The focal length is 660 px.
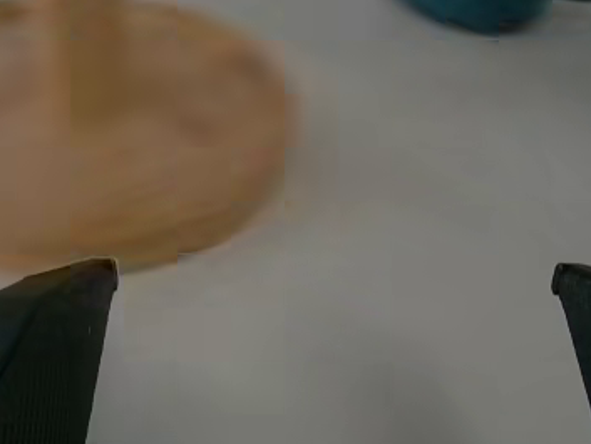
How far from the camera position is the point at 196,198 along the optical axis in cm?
17.7

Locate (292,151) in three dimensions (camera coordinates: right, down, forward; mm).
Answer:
(-1, -22, 207)

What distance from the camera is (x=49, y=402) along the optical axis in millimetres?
74

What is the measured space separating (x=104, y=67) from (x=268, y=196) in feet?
0.19

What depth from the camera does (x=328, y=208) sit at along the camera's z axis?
191 mm

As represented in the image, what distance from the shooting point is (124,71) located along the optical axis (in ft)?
0.61

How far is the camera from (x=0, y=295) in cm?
7.8

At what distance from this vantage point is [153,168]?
0.18 m

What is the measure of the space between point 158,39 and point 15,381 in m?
0.18

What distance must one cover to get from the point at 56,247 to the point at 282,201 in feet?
0.21

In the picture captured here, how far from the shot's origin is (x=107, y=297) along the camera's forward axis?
0.10 metres

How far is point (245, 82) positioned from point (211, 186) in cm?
4.9

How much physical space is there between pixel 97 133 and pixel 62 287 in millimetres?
115

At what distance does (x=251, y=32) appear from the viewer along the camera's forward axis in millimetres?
255

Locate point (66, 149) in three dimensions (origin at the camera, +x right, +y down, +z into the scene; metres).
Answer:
(-0.064, -0.020, 0.184)

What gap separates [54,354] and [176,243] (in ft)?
0.30

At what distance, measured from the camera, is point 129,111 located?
198 millimetres

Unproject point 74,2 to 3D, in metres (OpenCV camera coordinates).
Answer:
(-0.056, -0.055, 0.165)
